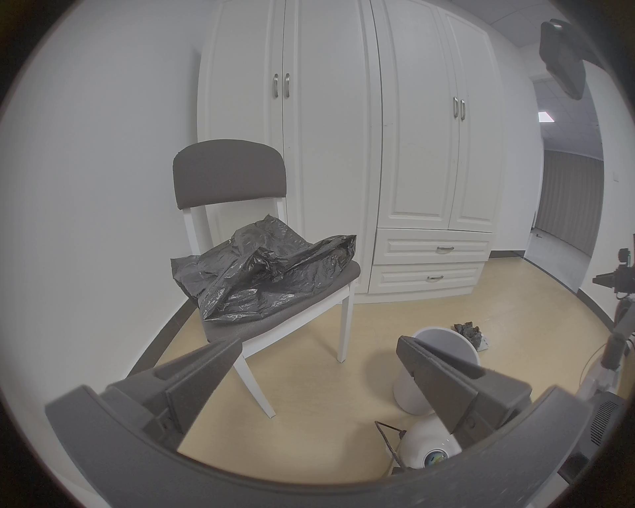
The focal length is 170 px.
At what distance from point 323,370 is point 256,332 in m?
0.474

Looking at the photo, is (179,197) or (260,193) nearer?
(179,197)

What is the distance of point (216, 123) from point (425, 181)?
94.9 centimetres

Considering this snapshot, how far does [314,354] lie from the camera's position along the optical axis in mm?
653

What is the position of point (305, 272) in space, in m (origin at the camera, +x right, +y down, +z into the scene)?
(-0.023, 0.037, 0.347)

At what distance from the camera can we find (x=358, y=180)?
0.663 metres

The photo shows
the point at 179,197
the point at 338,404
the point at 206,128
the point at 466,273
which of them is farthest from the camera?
the point at 466,273

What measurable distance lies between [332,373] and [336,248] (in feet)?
1.620

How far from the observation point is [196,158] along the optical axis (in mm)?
395

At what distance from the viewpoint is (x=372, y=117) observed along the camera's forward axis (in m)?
0.553

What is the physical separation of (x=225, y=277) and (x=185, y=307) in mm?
841

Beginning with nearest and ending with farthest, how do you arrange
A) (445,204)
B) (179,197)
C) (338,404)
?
(179,197)
(338,404)
(445,204)

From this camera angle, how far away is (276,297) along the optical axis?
277 millimetres

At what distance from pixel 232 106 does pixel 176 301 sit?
3.220 ft

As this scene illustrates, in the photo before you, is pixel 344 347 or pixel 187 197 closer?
pixel 187 197

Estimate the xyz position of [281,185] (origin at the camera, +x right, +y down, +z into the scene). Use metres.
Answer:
(-0.134, -0.261, 0.616)

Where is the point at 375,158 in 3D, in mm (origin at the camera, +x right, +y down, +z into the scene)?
(236, -390, 624)

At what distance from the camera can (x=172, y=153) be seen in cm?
58.9

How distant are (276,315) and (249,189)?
439 millimetres

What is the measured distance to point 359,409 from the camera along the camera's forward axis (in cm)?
43.4

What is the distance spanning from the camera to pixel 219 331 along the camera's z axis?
23.2cm

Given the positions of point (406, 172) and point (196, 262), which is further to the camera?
point (406, 172)

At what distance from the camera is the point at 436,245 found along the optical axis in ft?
2.517
